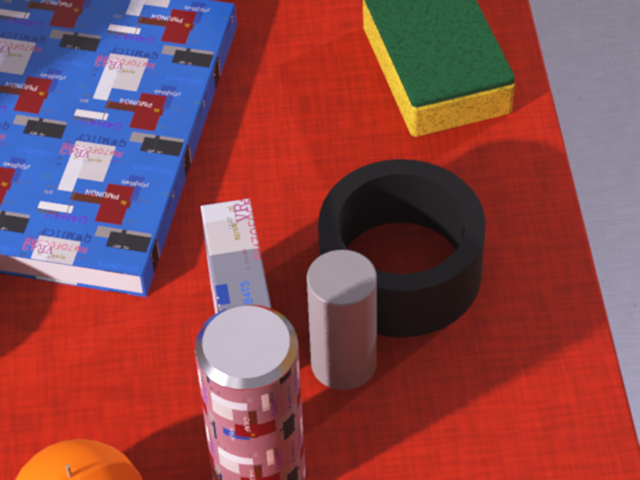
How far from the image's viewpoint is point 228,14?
1228mm

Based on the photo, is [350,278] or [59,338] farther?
[59,338]

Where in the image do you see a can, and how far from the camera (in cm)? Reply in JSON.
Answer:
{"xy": [251, 394], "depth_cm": 91.7}

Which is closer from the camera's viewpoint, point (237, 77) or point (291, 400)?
point (291, 400)

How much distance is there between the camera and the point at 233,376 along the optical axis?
2.997 feet

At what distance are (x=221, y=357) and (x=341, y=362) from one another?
0.137 meters

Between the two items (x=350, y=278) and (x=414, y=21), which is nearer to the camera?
(x=350, y=278)

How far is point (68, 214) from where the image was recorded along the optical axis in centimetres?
112.5

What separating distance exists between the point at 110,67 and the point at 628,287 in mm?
1170

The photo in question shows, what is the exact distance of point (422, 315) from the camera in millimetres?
1072

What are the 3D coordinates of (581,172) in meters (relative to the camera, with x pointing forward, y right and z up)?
(2.348, 0.340, 0.088)

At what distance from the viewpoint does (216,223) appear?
1.047 m

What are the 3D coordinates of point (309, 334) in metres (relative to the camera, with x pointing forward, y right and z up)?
(1.091, -0.006, -0.057)

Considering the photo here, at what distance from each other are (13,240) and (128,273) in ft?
0.254

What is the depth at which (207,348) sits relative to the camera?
0.924 meters

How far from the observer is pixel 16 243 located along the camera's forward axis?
3.647 ft

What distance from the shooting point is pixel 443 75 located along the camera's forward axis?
46.08 inches
